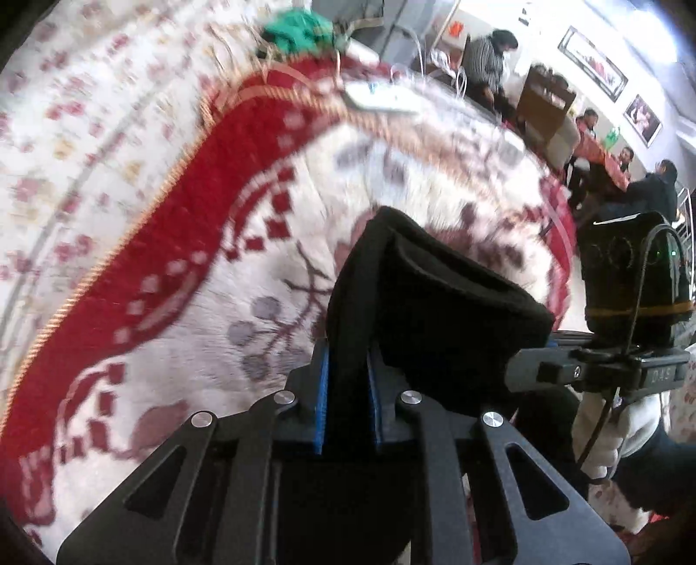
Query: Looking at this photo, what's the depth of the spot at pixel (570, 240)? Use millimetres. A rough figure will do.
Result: ~272 mm
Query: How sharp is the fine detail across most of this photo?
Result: Soft and somewhat blurry.
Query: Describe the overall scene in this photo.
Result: A dark gripper holds a folded piece of black fabric over a surface covered with patterned red and cream cloth, next to a pale floral fabric. At the right, a gloved hand is near another dark device with a cable. In the tilted background, several people are in a room with framed pictures on a white wall.
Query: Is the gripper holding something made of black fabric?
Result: Yes, a folded piece of black fabric is held between its jaws.
